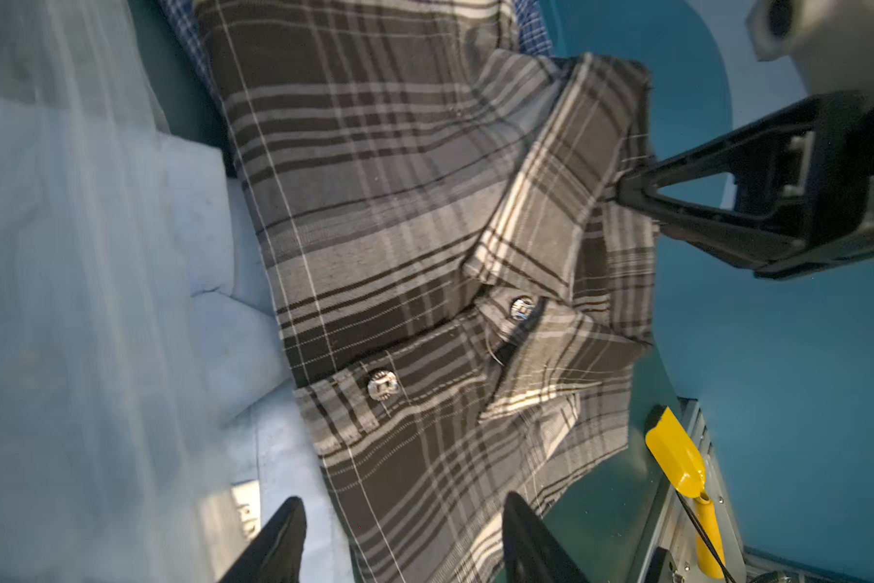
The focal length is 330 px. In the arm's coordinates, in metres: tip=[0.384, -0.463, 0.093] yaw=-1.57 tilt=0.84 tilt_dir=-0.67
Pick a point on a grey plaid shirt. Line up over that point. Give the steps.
Grey plaid shirt: at (395, 202)
Where the gripper would land: (336, 443)
Offset right in the image ≈ 0.017 m
Offset up in the image ≈ 0.097 m
Image right, in the arm's axes = (cos(yaw), sin(yaw)) = (cos(-1.57), sin(-1.57)) = (0.001, -1.000)
Image up, in the arm's axes = (-sin(yaw), cos(yaw)) = (1.000, 0.001)
Move = offset right × image right + offset up × image up = 0.017 × (0.001, -1.000) + 0.097 × (1.000, 0.001) = (0.097, -0.017) m
New position = tip + move = (0.384, -0.463) + (0.097, -0.017) = (0.481, -0.480) m
Distance to move = √(0.097² + (-0.017)²) = 0.098 m
Lined up to begin with (within 0.02 m)? 0.098 ≥ 0.02, so no
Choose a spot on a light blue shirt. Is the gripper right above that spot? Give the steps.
Light blue shirt: at (245, 328)
Where the gripper would land: (336, 443)
Offset right in the image ≈ -0.034 m
Offset up in the image ≈ 0.044 m
Image right, in the arm's axes = (cos(yaw), sin(yaw)) = (cos(-1.57), sin(-1.57)) = (0.001, -1.000)
Image up, in the arm's axes = (-sin(yaw), cos(yaw)) = (1.000, 0.001)
Move = offset right × image right + offset up × image up = -0.034 × (0.001, -1.000) + 0.044 × (1.000, 0.001) = (0.044, 0.034) m
New position = tip + move = (0.384, -0.463) + (0.044, 0.034) = (0.428, -0.429) m
Distance to move = √(0.044² + 0.034²) = 0.056 m
Lined up (within 0.02 m)? 0.056 ≥ 0.02, so no
